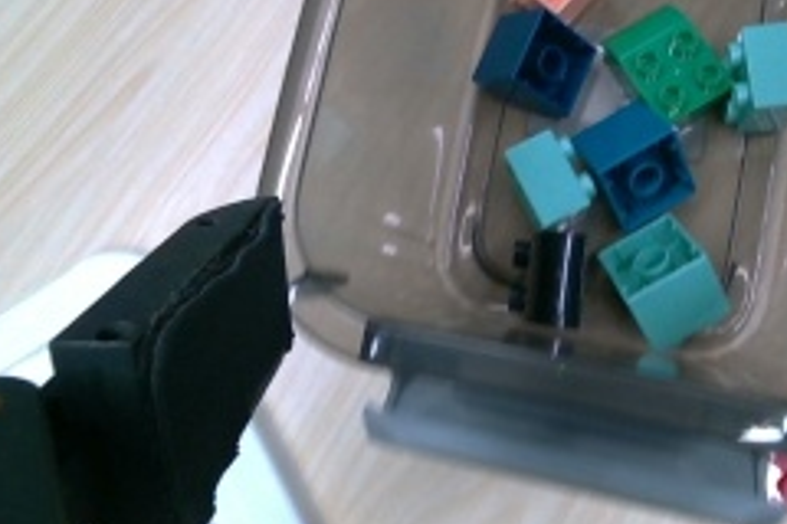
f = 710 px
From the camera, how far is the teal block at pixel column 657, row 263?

I'd estimate 26.0 centimeters.

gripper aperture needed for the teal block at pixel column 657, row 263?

About 3.2 centimeters across.

